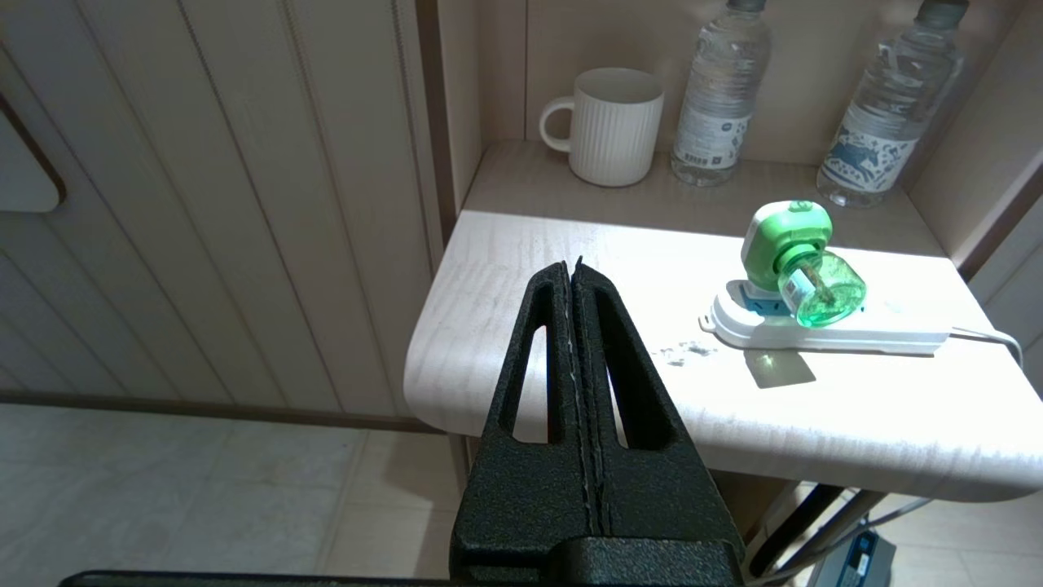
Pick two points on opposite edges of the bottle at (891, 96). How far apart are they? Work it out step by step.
Actual size ≈ 6.8 cm
Edges: (861, 79), (930, 118)
Apparent size = sqrt((930 - 861)^2 + (118 - 79)^2) = 79 px
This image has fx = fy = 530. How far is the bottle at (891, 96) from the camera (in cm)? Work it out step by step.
Depth = focal length * actual size / apparent size = 530 * 6.8 / 79 = 45.6 cm
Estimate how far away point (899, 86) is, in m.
0.446
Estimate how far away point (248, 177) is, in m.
0.736
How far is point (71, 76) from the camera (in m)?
0.654
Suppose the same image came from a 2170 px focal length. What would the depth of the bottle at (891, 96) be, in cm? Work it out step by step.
Depth = focal length * actual size / apparent size = 2170 * 6.8 / 79 = 186.8 cm
